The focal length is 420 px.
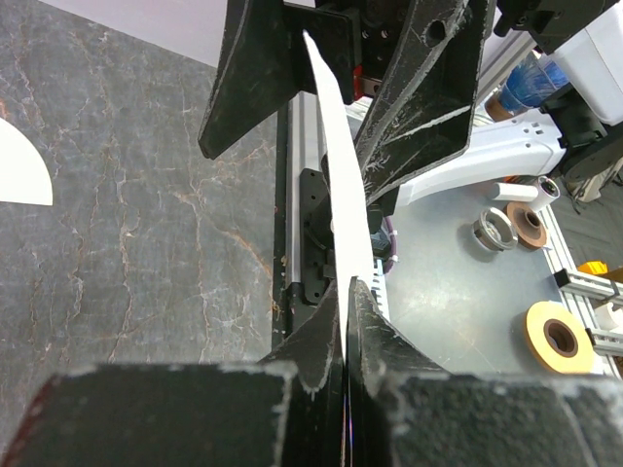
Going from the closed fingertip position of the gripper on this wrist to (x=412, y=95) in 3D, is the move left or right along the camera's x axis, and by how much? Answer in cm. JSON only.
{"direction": "right", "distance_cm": 2.9}

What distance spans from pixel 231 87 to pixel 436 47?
0.106m

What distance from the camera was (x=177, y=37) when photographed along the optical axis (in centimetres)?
61.5

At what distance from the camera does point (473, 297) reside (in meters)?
0.597

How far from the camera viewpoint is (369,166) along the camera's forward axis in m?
0.171

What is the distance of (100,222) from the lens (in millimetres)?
429

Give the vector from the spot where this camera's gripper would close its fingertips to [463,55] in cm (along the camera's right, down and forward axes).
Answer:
(5.1, -9.4, 2.2)

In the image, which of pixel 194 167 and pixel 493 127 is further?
pixel 194 167

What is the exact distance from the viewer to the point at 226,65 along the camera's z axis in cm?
20.9

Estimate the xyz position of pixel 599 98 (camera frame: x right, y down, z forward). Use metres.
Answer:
(0.267, -0.125, 0.363)

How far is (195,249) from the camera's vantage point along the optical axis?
17.96 inches

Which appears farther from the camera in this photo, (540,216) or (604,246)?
(604,246)

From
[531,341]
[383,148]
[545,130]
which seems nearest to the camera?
[383,148]

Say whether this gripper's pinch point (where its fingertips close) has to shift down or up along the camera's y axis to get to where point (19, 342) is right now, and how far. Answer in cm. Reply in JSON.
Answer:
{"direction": "down", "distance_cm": 6.7}

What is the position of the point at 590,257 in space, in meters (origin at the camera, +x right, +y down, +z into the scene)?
(1.726, 0.148, 2.431)

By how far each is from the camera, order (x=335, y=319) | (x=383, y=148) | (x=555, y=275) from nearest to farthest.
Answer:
(x=335, y=319) → (x=383, y=148) → (x=555, y=275)

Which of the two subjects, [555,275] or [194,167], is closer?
[194,167]

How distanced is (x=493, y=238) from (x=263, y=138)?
1.282 ft

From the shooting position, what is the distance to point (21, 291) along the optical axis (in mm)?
370

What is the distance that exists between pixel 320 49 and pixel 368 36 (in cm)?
2.6

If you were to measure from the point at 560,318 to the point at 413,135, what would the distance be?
56.9cm

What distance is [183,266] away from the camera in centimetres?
44.1

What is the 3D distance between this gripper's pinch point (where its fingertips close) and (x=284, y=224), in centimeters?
38.1

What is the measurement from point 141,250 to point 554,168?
44.8 cm

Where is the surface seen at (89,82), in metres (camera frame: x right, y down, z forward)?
(-0.256, -0.176, 0.512)

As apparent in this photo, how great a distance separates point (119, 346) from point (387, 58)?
32.0 centimetres

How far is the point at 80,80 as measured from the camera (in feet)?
1.670
